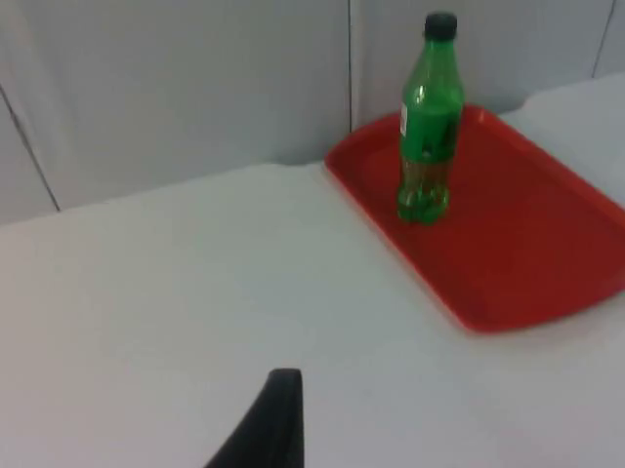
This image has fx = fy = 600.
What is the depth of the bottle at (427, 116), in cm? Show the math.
Actual span ≈ 5.9 cm
Edge pixels: (400, 114), (459, 120)
Apparent span = √((459 - 400)² + (120 - 114)²) = 59 px
Distance = focal length · actual span / apparent span = 600 · 5.9 / 59 = 60.0 cm
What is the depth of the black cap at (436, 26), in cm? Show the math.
Actual span ≈ 2.8 cm
Edge pixels: (425, 26), (456, 26)
Apparent span = 456 - 425 = 31 px
Distance = focal length · actual span / apparent span = 600 · 2.8 / 31 = 54.2 cm
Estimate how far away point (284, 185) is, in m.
0.775
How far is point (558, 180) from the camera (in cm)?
74.8
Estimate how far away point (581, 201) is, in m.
0.719
